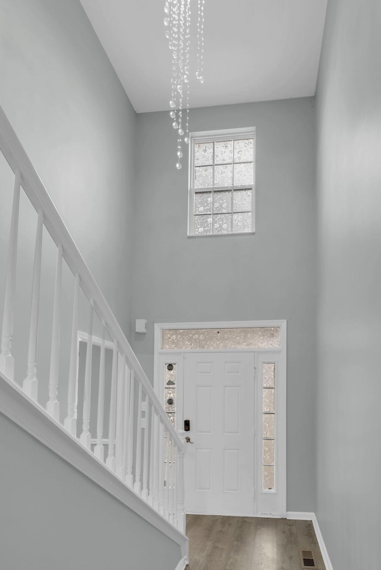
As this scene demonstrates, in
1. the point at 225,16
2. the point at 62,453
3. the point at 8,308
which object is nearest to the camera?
the point at 8,308

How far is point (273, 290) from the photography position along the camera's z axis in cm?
651

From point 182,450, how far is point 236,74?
4265 millimetres

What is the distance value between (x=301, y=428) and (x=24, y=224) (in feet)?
12.8

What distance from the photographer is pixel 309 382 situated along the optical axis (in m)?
6.25

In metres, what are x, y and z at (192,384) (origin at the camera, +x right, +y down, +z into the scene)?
(0.03, 1.21, 6.59)

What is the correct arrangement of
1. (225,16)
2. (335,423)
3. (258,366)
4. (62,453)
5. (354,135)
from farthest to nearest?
(258,366) → (225,16) → (335,423) → (354,135) → (62,453)

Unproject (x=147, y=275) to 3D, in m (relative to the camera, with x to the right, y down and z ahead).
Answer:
(-0.54, -0.12, 6.87)

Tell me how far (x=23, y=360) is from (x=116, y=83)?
384 centimetres

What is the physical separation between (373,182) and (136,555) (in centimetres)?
246

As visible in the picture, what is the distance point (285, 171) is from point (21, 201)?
12.2 feet

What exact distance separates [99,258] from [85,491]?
11.4 ft

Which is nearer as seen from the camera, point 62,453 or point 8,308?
point 8,308

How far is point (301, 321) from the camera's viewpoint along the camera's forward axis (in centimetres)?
636

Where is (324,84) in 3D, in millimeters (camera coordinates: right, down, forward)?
(1309, -1969, 5346)

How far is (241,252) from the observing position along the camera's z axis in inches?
262

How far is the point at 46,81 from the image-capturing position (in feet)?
14.8

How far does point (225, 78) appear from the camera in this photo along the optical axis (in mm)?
6415

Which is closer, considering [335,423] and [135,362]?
[135,362]

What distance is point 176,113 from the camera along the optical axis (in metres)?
7.10

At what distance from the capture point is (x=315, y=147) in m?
6.51

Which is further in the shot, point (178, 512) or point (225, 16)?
point (225, 16)

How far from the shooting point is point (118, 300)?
6.32 metres
